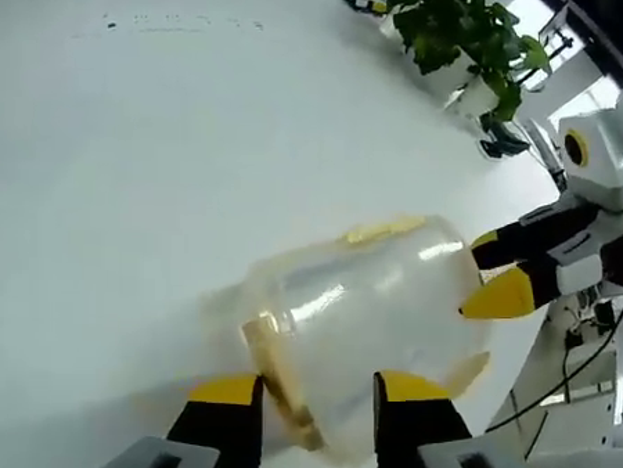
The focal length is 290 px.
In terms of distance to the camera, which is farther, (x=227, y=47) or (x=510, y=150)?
(x=510, y=150)

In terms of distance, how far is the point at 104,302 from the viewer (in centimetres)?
13.9

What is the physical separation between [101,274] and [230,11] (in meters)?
0.393

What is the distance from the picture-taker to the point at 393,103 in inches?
16.37

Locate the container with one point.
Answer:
[368,320]

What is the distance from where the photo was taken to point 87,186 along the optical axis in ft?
0.516

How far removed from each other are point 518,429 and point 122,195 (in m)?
2.377

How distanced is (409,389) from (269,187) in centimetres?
18.3

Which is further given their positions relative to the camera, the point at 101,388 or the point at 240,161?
the point at 240,161

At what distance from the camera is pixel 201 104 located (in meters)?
0.233

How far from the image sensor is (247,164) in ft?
0.758

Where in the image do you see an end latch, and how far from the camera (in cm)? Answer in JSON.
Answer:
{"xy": [278, 381], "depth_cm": 10.7}

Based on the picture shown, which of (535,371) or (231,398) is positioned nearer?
(231,398)

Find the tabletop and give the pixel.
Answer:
[76, 153]

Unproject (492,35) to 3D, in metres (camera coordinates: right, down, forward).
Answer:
(0.324, -0.371, 0.370)

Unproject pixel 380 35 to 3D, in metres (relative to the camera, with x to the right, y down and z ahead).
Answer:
(0.154, -0.476, 0.570)

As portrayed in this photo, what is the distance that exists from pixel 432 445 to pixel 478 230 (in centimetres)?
39.4

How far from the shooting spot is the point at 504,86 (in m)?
0.434

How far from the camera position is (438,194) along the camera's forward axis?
36.1cm

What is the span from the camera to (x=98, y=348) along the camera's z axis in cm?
12.5
